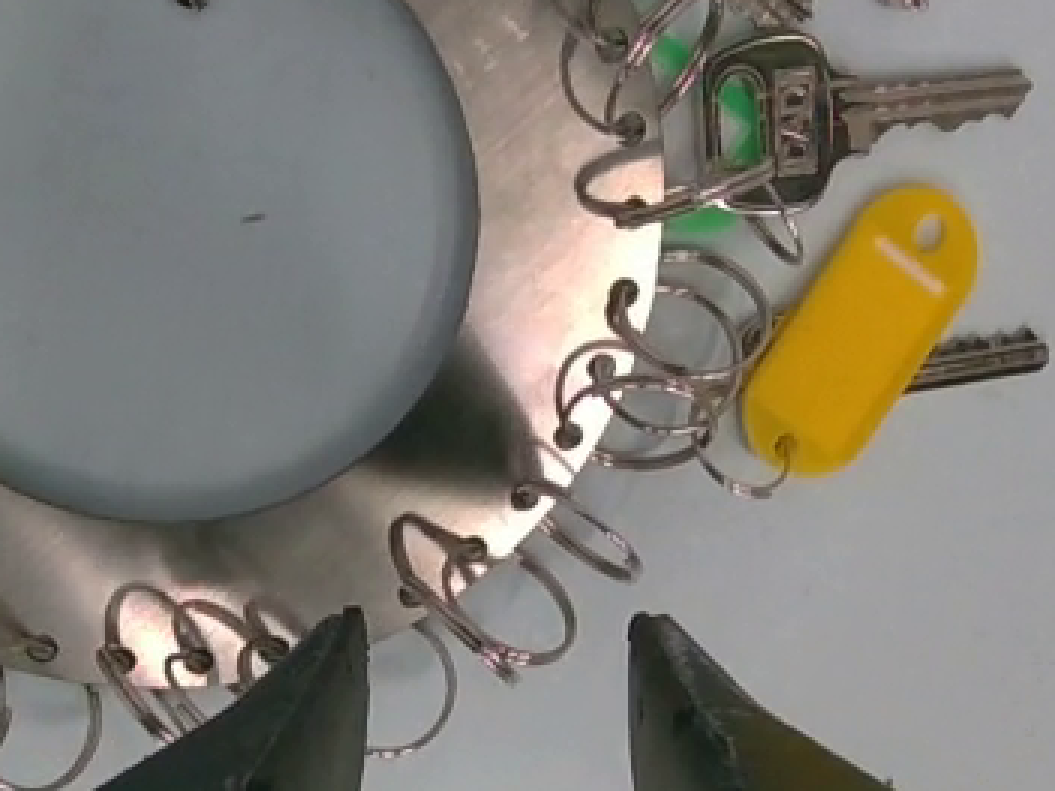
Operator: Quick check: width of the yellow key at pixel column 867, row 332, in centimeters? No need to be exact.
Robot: A gripper closing on the yellow key at pixel column 867, row 332 needs an opening of about 2 cm.
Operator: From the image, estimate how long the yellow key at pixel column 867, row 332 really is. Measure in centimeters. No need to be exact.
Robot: From one end to the other, the yellow key at pixel column 867, row 332 is roughly 5 cm.
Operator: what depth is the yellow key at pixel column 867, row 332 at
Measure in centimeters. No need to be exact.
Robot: The camera sees the yellow key at pixel column 867, row 332 at a depth of 18 cm.
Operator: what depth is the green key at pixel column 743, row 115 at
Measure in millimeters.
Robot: The z-distance from the camera to the green key at pixel column 743, row 115 is 169 mm.
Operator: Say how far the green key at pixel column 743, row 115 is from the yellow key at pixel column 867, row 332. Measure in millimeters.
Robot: Between the green key at pixel column 743, row 115 and the yellow key at pixel column 867, row 332, the distance is 38 mm.
